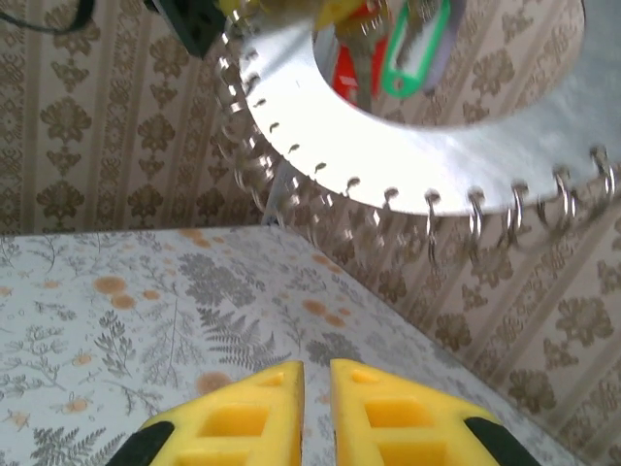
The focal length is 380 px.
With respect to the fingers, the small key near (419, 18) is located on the right.
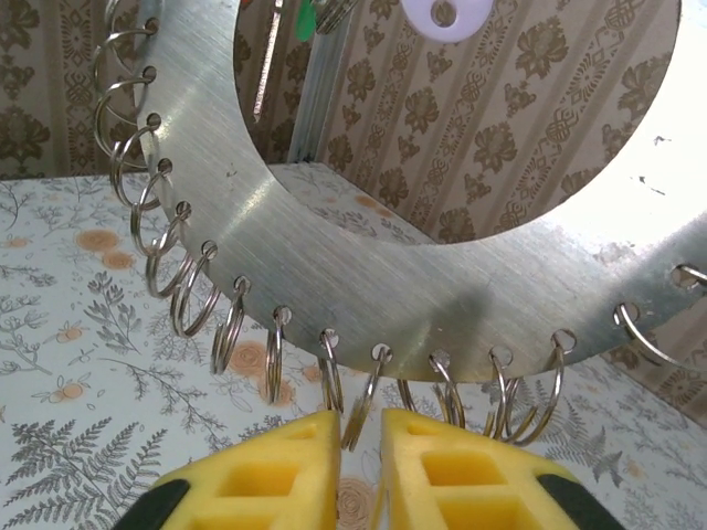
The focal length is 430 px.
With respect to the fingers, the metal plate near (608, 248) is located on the right.
